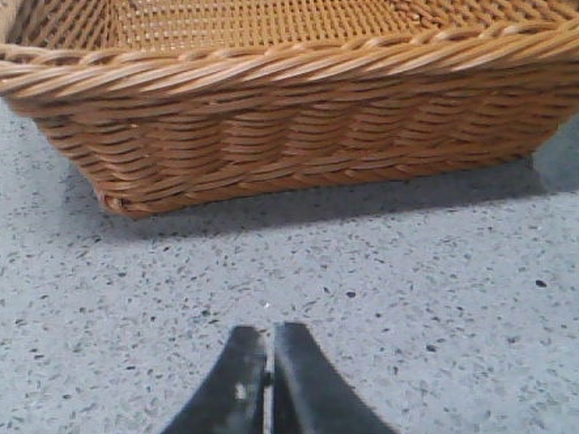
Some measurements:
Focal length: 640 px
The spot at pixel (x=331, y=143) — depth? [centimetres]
The spot at pixel (x=331, y=143) sits about 22 cm away.
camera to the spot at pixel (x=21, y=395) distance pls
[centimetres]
Roughly 17 cm from the viewpoint.
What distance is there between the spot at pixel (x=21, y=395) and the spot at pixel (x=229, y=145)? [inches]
Around 4 in.
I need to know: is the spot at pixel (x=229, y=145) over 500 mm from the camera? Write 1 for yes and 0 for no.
0
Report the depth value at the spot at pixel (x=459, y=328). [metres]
Somewhere near 0.19 m.
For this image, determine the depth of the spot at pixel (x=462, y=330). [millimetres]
Estimated at 187 mm.
